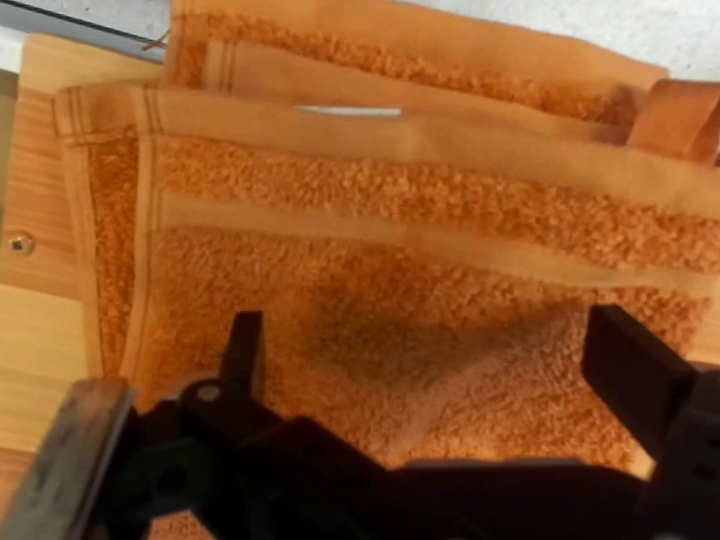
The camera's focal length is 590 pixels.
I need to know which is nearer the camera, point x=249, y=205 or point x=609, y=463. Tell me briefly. Closer: point x=249, y=205
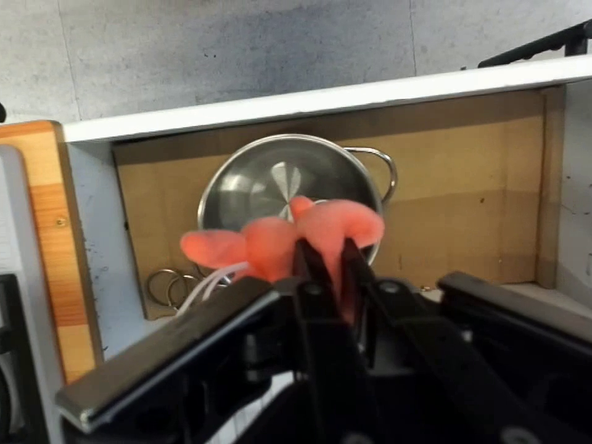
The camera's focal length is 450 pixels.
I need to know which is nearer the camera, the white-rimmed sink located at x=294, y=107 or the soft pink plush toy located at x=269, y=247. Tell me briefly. Closer: the soft pink plush toy
